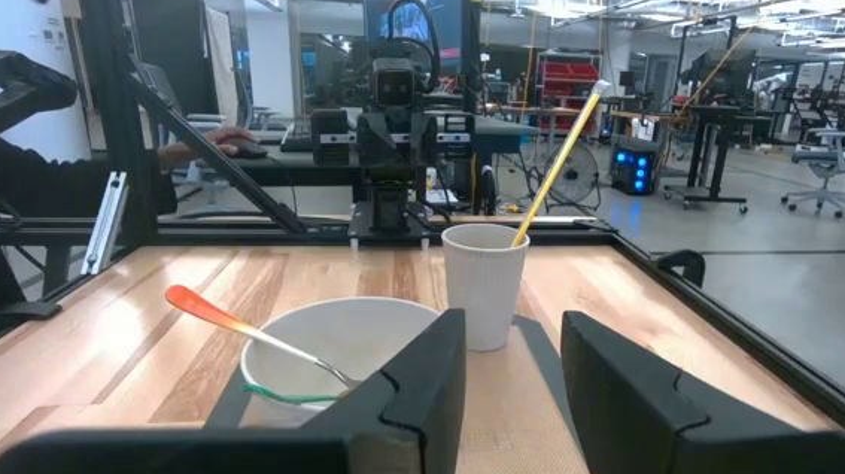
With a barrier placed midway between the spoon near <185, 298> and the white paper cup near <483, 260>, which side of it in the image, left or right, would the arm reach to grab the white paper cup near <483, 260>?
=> right
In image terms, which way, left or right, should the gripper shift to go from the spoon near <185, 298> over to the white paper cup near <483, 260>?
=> right
